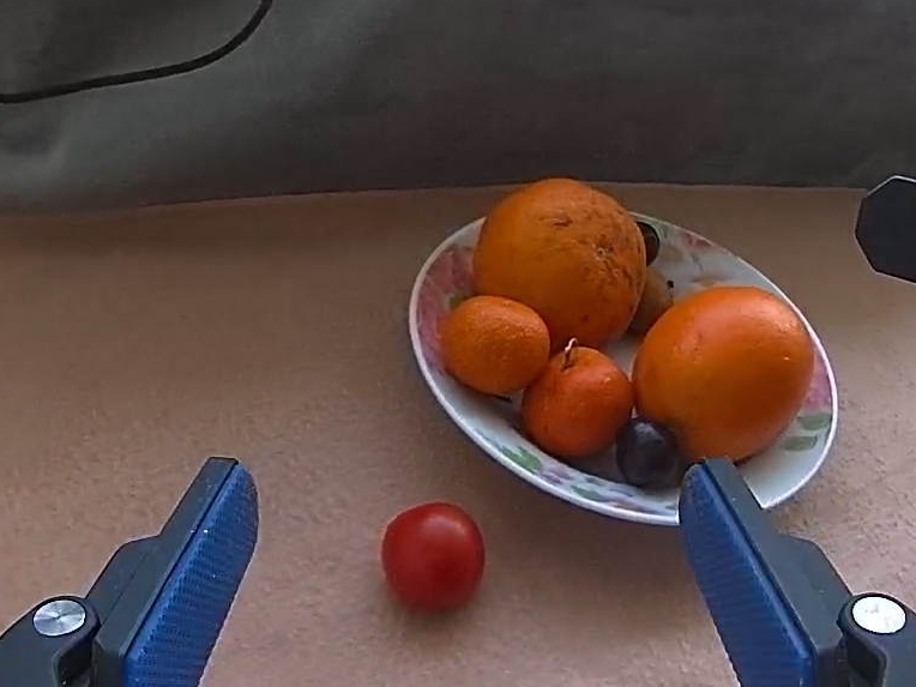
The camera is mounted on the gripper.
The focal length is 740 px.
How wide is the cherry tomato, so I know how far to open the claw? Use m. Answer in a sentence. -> The cherry tomato is approximately 0.031m in width.
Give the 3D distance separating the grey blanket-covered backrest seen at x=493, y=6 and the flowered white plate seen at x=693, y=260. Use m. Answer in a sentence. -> The straight-line distance between the grey blanket-covered backrest seen at x=493, y=6 and the flowered white plate seen at x=693, y=260 is 0.154m.
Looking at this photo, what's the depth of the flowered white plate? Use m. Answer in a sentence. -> The distance from the camera to the flowered white plate is 0.349m.
